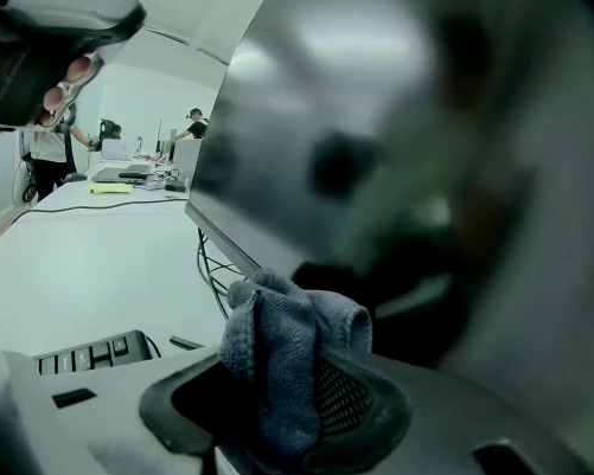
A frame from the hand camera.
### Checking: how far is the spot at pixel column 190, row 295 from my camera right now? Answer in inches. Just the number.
9.0

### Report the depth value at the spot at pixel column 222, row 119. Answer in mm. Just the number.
188

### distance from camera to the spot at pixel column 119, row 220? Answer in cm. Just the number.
32.8

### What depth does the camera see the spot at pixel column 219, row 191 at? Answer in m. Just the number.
0.184

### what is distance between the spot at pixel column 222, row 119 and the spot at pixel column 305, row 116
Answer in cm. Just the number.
13.3

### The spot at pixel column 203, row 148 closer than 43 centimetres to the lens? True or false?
True

